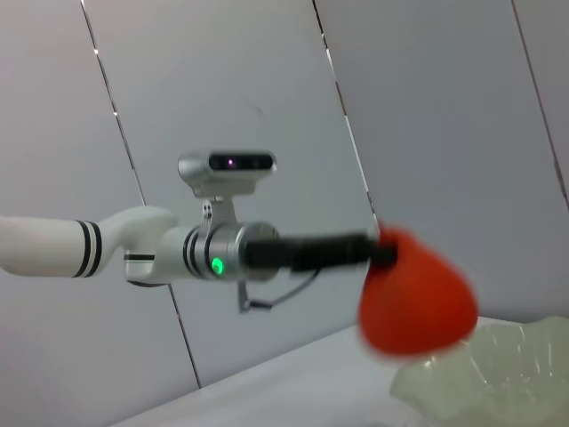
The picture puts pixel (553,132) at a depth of 25.8in.
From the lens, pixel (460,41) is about 29.3in away.
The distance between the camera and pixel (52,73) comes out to 34.4in.
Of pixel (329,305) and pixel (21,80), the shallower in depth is pixel (21,80).
